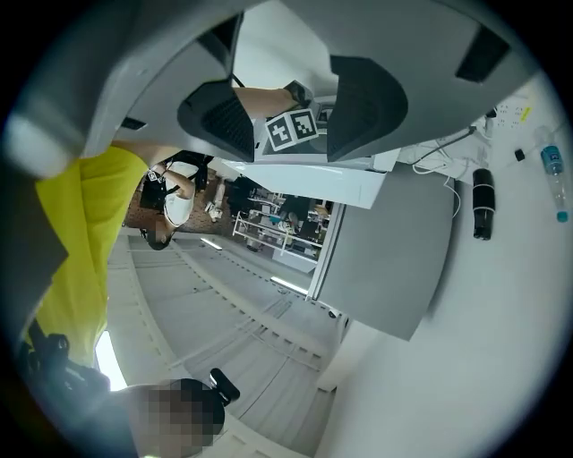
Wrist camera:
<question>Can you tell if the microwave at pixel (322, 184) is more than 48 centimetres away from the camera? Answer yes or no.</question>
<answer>No</answer>
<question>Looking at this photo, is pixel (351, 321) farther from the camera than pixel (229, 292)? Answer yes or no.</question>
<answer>No</answer>
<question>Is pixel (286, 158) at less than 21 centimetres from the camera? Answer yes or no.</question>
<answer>No</answer>
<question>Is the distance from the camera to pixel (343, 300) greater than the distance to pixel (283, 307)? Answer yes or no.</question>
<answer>No</answer>
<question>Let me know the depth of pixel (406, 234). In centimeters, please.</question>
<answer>Around 46.2 centimetres</answer>
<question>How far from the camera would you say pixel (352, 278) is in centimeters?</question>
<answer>Around 56.2 centimetres</answer>
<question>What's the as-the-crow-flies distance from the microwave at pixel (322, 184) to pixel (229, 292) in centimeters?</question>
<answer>Around 272.8 centimetres</answer>
